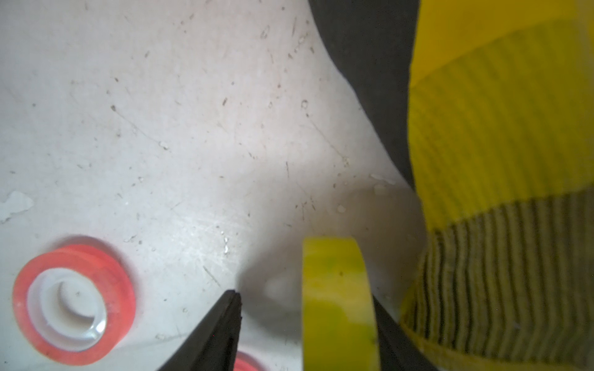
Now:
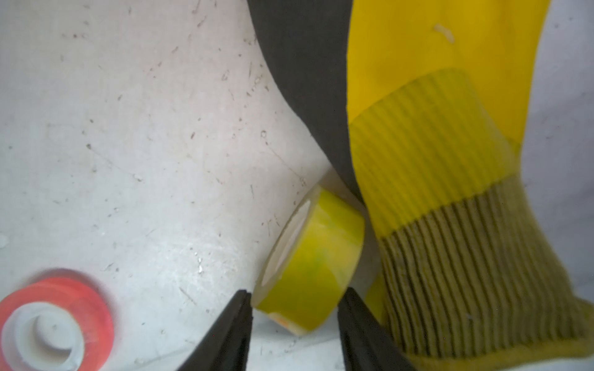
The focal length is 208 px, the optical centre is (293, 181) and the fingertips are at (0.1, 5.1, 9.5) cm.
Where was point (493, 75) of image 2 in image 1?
out of view
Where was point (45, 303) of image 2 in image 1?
[69, 270]
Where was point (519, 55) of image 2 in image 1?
out of view
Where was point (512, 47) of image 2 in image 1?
out of view
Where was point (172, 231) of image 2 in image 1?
[198, 206]
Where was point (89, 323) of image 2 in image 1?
[112, 294]
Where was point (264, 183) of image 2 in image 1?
[301, 161]
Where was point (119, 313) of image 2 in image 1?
[141, 286]
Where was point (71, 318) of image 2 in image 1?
[94, 287]
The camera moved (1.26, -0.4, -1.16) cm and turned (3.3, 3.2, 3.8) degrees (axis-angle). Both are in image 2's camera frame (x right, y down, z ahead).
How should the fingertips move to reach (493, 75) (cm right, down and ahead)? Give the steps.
Same point in image 1: out of view, so can't triangulate
Depth ~ 8.0 cm
Right of the camera ~ 7.8 cm
Down from the camera ~ -3.8 cm
Offset = (right, down, depth) - fingertips = (7.8, -3.8, 8.0) - (0.1, 5.1, 9.5) = (7.7, -8.9, -1.5) cm
If I closed now, would that point be between the fingertips? no
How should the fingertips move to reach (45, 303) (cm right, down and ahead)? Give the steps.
Same point in image 1: (69, 270)
Lens distortion: small
With the camera's turn undone = (69, 270) rotated by (-3.3, -3.2, -3.8) degrees = (42, 308)
Shift in y = 308 - 303 = 5 px, too small to triangulate
Depth ~ 10.0 cm
Right of the camera ~ -11.9 cm
Down from the camera ~ 5.5 cm
Offset = (right, down, depth) - fingertips = (-11.9, 5.5, 10.0) - (0.1, 5.1, 9.5) = (-12.0, 0.4, 0.5) cm
If I closed now, would that point be between the fingertips? no
